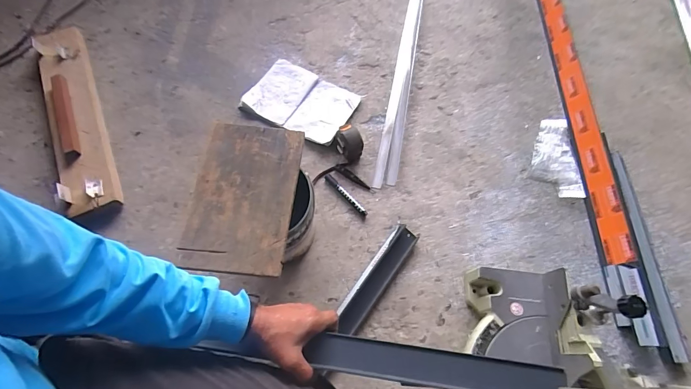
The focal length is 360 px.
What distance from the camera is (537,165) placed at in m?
0.947

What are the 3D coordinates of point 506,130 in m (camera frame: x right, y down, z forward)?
(0.452, -0.180, 1.002)

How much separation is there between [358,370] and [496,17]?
116.2 cm

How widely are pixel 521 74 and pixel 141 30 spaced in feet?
3.864

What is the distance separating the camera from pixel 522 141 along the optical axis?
98.7 centimetres

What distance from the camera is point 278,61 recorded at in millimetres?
1061

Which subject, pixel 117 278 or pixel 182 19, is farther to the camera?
pixel 182 19

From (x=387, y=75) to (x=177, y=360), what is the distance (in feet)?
2.925

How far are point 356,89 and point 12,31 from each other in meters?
1.100

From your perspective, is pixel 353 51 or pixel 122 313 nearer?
pixel 122 313

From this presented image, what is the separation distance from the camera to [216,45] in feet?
3.658

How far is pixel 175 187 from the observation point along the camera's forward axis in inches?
35.39

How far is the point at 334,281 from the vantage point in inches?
31.91

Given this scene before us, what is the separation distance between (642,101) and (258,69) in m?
1.152

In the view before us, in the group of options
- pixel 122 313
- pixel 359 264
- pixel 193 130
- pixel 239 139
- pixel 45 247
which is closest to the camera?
pixel 45 247

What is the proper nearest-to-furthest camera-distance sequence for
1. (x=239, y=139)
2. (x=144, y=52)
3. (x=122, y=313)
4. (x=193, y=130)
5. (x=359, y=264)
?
(x=122, y=313), (x=239, y=139), (x=359, y=264), (x=193, y=130), (x=144, y=52)

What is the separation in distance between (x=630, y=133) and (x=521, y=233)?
0.482 metres

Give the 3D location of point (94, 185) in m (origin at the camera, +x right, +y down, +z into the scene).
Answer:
(-0.588, -0.021, 0.836)

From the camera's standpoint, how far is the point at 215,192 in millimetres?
652

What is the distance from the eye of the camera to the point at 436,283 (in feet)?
2.677

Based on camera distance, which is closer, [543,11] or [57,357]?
[57,357]

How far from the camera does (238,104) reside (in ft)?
3.283

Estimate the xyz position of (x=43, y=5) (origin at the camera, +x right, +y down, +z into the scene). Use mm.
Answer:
(-980, -614, 1159)
